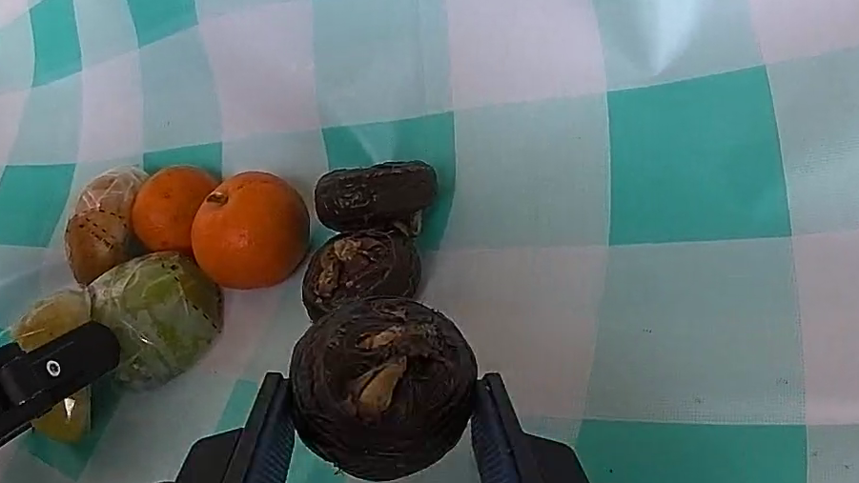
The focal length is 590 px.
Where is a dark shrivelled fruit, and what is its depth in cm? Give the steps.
Location: (370, 262)
Edge pixels: (302, 283), (418, 255)
Span in the image = √((418 − 302)² + (283 − 255)²) = 119 px
Physical span ≈ 3.7 cm
Depth = focal length × physical span ÷ span in the image = 590 × 3.7 ÷ 119 = 18.3 cm
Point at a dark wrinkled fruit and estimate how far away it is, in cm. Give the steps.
Location: (380, 373)
Edge pixels: (293, 396), (475, 382)
Span in the image = √((475 − 293)² + (396 − 382)²) = 183 px
Physical span ≈ 3.6 cm
Depth = focal length × physical span ÷ span in the image = 590 × 3.6 ÷ 183 = 11.6 cm
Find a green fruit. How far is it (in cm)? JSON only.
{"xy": [164, 313], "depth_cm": 20.3}
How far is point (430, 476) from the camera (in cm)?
14.3
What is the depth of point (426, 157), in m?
0.219
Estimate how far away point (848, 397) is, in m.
0.104
